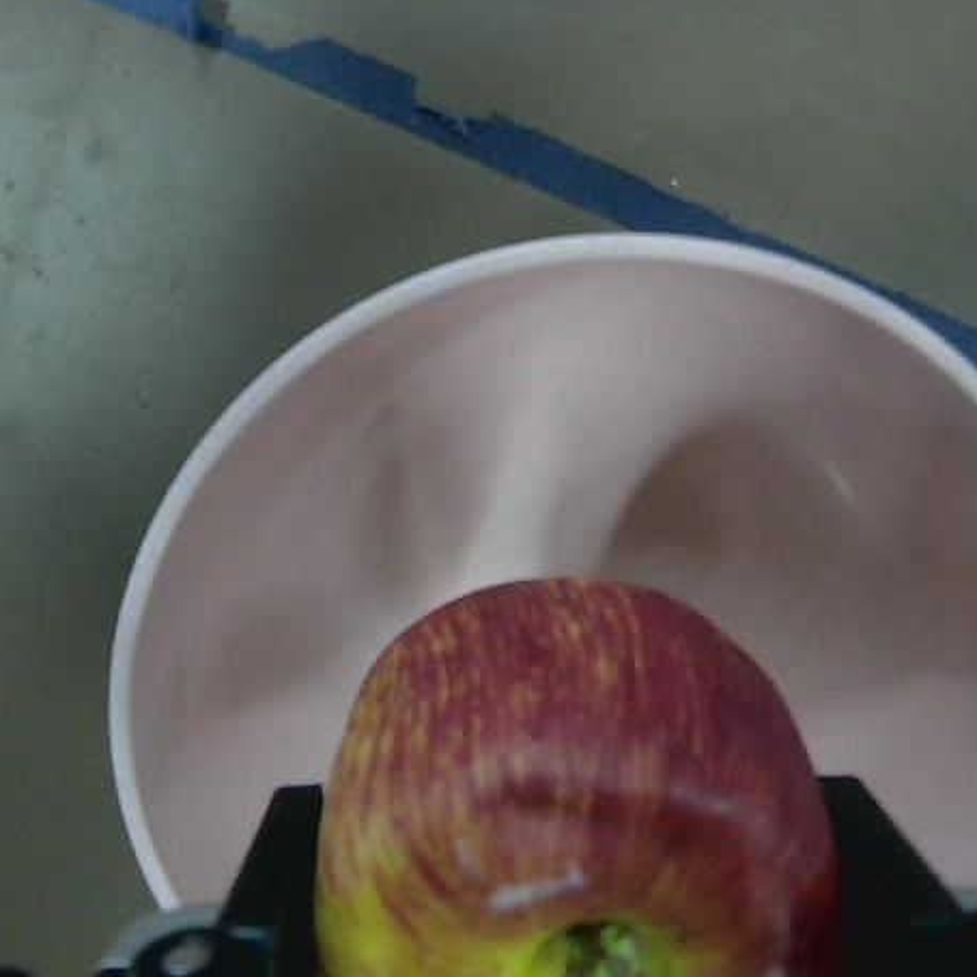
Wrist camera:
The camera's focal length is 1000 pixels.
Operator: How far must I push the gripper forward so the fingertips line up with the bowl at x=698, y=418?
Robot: about 56 millimeters
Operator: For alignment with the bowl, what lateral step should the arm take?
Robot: right 32 millimeters
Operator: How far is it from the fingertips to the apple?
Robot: about 53 millimeters
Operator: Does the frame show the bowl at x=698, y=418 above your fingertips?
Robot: yes
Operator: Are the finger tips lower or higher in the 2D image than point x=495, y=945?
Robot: higher
